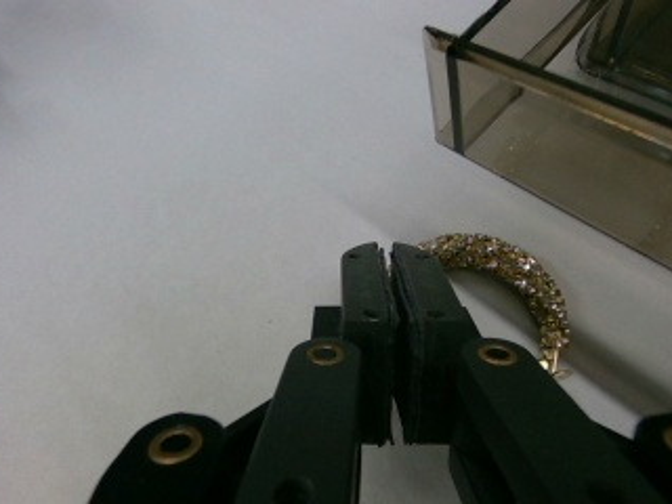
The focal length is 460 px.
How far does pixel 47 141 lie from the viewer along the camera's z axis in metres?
0.193

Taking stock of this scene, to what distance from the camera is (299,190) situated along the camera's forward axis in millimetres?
148

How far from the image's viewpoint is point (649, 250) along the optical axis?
0.259 ft

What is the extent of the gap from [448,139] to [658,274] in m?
0.063

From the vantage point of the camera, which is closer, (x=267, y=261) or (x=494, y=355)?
(x=494, y=355)

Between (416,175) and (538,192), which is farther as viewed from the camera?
(416,175)

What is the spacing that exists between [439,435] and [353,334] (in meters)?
0.022

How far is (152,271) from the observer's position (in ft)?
0.473

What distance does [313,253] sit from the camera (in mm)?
135

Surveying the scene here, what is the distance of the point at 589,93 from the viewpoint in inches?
2.49

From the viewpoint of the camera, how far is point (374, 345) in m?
0.077

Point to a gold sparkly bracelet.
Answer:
(511, 276)

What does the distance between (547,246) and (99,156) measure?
0.538 feet

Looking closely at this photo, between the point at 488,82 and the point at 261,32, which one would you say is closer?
the point at 488,82

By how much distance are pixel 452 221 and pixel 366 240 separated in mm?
25

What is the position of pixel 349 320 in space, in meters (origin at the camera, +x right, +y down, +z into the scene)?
(0.002, 0.011, 0.077)

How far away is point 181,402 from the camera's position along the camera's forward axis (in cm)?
11.9

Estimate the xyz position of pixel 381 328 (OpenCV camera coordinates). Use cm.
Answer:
(0.8, 1.3, 7.6)
